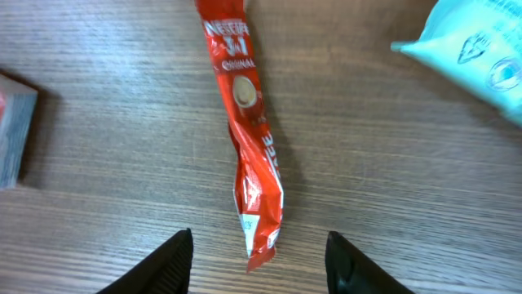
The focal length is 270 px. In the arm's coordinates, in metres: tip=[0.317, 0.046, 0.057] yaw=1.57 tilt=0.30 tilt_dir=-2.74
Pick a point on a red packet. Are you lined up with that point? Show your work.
Red packet: pixel (258, 189)
Where the gripper would land: (266, 208)
Gap right in the picture ≈ -0.004 m
Gap up in the picture ≈ 0.009 m
Picture right, in the arm's axes = (cos(yaw), sin(yaw)) = (cos(1.57), sin(1.57)) = (0.001, 1.000)
Picture up, in the arm's axes = (-sin(yaw), cos(yaw)) = (-1.000, 0.001)
Move = gap right * picture right + gap up * picture up = -0.004 * (0.001, 1.000) + 0.009 * (-1.000, 0.001) = (-0.009, -0.004) m
New position = tip + move = (0.317, 0.046) + (-0.009, -0.004) = (0.308, 0.042) m
Length of the move = sqrt((-0.009)^2 + (-0.004)^2) = 0.010 m
Lined up (within 0.02 m)? 0.010 < 0.02, so yes
